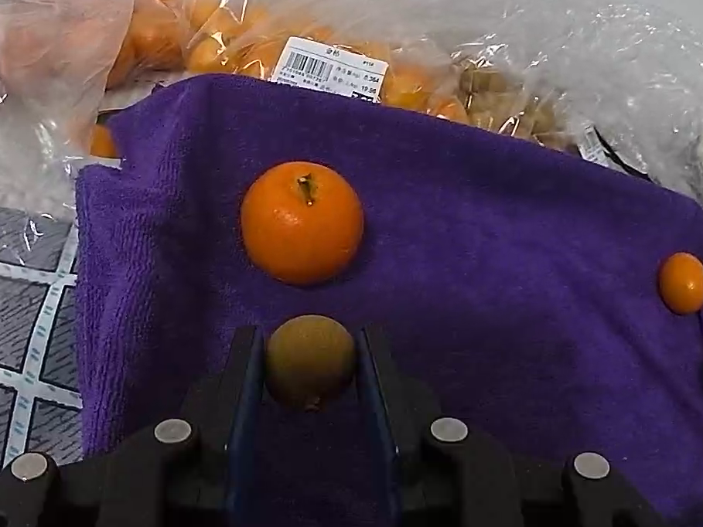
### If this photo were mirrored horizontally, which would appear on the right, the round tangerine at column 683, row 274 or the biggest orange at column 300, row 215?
the biggest orange

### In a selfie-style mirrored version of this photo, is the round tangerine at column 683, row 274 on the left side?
yes

